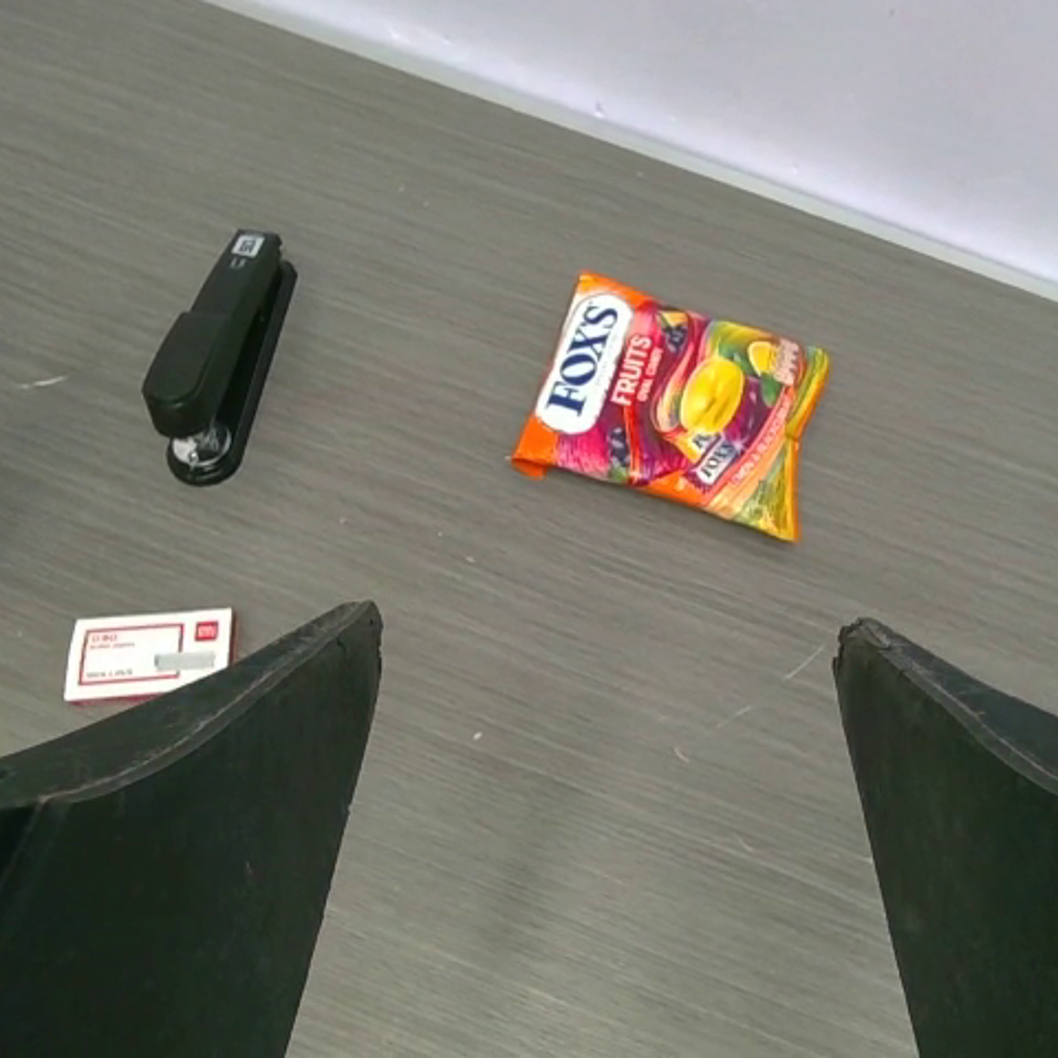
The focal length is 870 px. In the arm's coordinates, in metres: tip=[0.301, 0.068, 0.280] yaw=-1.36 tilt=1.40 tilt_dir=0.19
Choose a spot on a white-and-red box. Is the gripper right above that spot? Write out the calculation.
White-and-red box: pixel (144, 655)
Spot straight below the gripper: (551, 869)
Error right in the image ≈ -0.190 m
Error up in the image ≈ 0.084 m
Image right, in the arm's axes = (cos(yaw), sin(yaw)) = (cos(-1.36), sin(-1.36)) = (0.209, -0.978)
Image up, in the arm's axes = (-sin(yaw), cos(yaw)) = (0.978, 0.209)
Move = error right × image right + error up × image up = -0.190 × (0.209, -0.978) + 0.084 × (0.978, 0.209) = (0.042, 0.203) m
Goal = tip + move = (0.301, 0.068) + (0.042, 0.203) = (0.343, 0.271) m
Length of the move = √(0.042² + 0.203²) = 0.207 m
Lined up (within 0.02 m)? 0.207 ≥ 0.02, so no
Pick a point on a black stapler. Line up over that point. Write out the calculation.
Black stapler: pixel (203, 386)
Spot straight below the gripper: (551, 869)
Error right in the image ≈ -0.177 m
Error up in the image ≈ 0.201 m
Image right, in the arm's axes = (cos(yaw), sin(yaw)) = (cos(-1.36), sin(-1.36)) = (0.209, -0.978)
Image up, in the arm's axes = (-sin(yaw), cos(yaw)) = (0.978, 0.209)
Move = error right × image right + error up × image up = -0.177 × (0.209, -0.978) + 0.201 × (0.978, 0.209) = (0.160, 0.215) m
Goal = tip + move = (0.301, 0.068) + (0.160, 0.215) = (0.461, 0.283) m
Length of the move = √(0.160² + 0.215²) = 0.268 m
Lined up already (within 0.02 m)? 0.268 ≥ 0.02, so no
